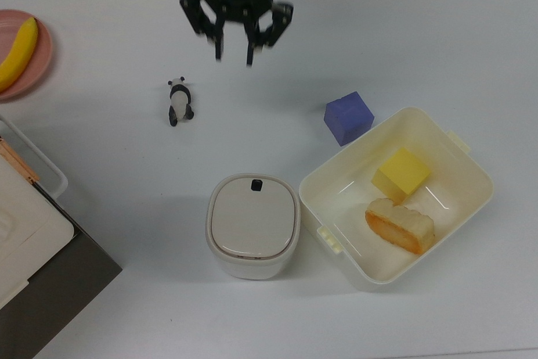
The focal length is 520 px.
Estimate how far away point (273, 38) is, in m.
0.648
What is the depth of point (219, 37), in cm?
66.1
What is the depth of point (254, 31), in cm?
64.0
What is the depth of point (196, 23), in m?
0.646
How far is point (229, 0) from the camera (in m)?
0.576
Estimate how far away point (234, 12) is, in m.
0.623
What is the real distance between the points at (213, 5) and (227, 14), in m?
0.020
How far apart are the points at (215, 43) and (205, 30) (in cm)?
2.2
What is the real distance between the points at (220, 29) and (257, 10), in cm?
5.5
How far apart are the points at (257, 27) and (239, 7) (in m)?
0.053
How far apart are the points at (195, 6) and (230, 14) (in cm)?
4.3
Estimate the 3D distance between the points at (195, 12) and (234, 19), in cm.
4.8
